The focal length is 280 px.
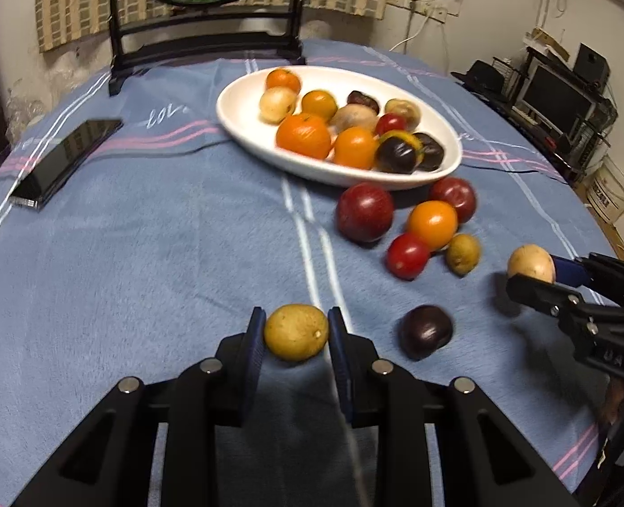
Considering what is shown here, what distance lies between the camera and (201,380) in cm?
6.8

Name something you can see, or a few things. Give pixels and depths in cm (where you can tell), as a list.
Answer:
- small yellow-green fruit [296, 332]: 10.3 cm
- dark wooden stand [205, 50]: 37.4 cm
- black phone [67, 161]: 18.5 cm
- monitor [559, 99]

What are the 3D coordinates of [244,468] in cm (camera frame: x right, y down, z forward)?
(-2.8, 9.6, 9.2)

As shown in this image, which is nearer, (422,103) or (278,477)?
(278,477)

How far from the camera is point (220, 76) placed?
1.126 ft

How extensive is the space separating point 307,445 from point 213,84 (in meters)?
0.405

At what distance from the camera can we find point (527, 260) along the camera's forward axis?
5.30 inches

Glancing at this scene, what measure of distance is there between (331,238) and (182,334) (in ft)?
0.349

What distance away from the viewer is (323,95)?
0.243 meters

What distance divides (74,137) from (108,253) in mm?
206

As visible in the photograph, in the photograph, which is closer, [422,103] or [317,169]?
[317,169]

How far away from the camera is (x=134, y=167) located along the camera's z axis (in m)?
0.197

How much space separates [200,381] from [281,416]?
0.061 metres

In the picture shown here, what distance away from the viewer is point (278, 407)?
114 millimetres

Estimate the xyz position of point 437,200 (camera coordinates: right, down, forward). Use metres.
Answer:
(0.096, -0.040, 0.193)

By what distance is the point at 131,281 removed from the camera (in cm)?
13.7

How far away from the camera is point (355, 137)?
193 mm

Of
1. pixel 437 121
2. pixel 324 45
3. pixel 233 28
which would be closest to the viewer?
pixel 437 121
